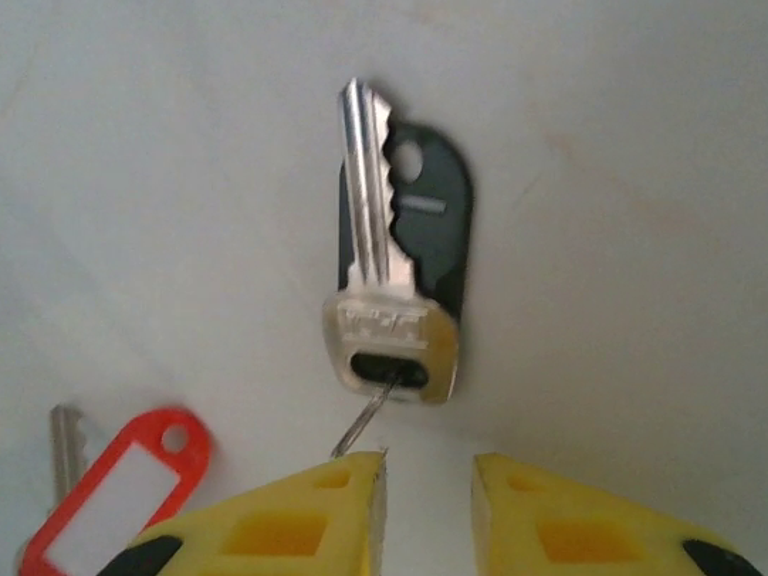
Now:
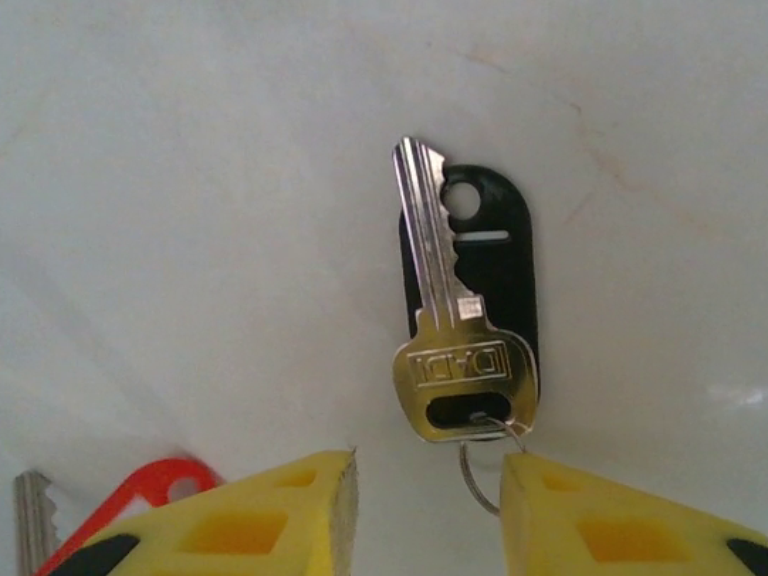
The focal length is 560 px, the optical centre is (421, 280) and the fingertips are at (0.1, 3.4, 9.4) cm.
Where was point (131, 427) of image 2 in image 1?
[133, 377]
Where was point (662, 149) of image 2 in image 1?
[616, 127]
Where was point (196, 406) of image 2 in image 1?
[182, 361]
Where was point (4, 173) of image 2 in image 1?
[13, 131]
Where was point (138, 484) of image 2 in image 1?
[136, 430]
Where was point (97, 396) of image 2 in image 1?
[106, 346]
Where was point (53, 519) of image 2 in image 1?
[84, 452]
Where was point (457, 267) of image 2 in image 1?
[394, 227]
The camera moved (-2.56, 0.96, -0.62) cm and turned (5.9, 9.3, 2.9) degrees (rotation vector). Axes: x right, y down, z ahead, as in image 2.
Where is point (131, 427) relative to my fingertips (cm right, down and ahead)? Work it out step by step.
In image 1: (133, 377)
Lens distortion: small
Without the rotation = (133, 377) rotated by (-5.9, -9.3, -2.9) degrees = (4, 471)
Shift in x = 4 - 131 = -127 px
Pixels from centre = 4 - 421 = -417 px
Depth = (focal length · move right - pixels from centre · move ahead) / shift = (560 · (-2.56) - (-417) · (-0.62)) / (-127) = (-1433.6 - 258.54) / (-127) = -1692.14 / (-127) = 13.3 cm
Right of the camera = (x - centre x) · depth / focal length = (131 - 421) · 13.3 / 560 = -6.9 cm
Down from the camera = (y - centre y) · depth / focal length = (427 - 280) · 13.3 / 560 = 3.5 cm
From the fingertips = (right, down, depth) - fingertips = (-6.9, 3.5, 13.3) - (0.1, 3.4, 9.4) = (-7.0, 0.1, 3.9) cm
Would the fingertips close on that exact spot? no
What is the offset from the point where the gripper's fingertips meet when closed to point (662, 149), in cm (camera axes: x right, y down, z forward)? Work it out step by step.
In image 1: (616, 127)
Lens distortion: small
Without the rotation = (616, 127) rotated by (-5.9, -9.3, -2.9) degrees = (510, 186)
Shift in x = 510 - 662 = -152 px
Pixels from centre = 510 - 421 = 89 px
Depth = (focal length · move right - pixels from centre · move ahead) / shift = (560 · (-2.56) - 89 · (-0.62)) / (-152) = (-1433.6 - (-55.18)) / (-152) = -1378.42 / (-152) = 9.1 cm
Right of the camera = (x - centre x) · depth / focal length = (662 - 421) · 9.1 / 560 = 3.9 cm
Down from the camera = (y - centre y) · depth / focal length = (149 - 280) · 9.1 / 560 = -2.1 cm
From the fingertips = (right, down, depth) - fingertips = (3.9, -2.1, 9.1) - (0.1, 3.4, 9.4) = (3.8, -5.5, -0.3) cm
Would the fingertips close on that exact spot? no
